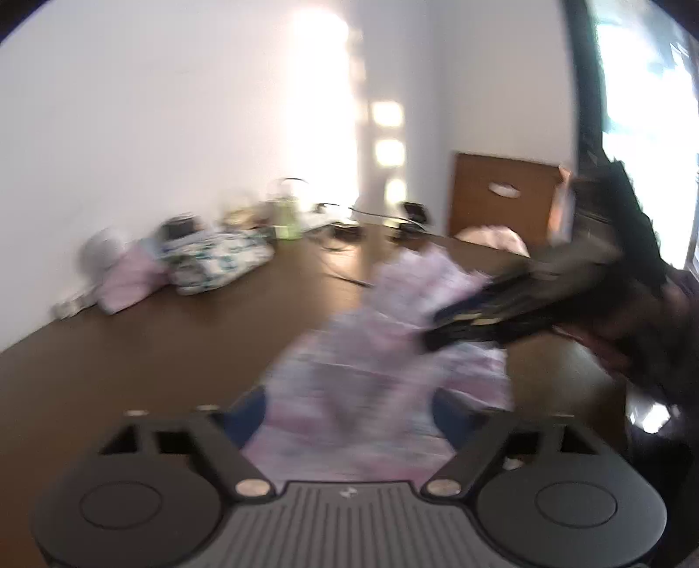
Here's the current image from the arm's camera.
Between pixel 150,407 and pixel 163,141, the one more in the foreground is pixel 150,407.
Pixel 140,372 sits 306 mm from the camera.
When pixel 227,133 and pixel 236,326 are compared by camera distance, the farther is pixel 227,133.
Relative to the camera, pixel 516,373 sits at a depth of 275 mm.
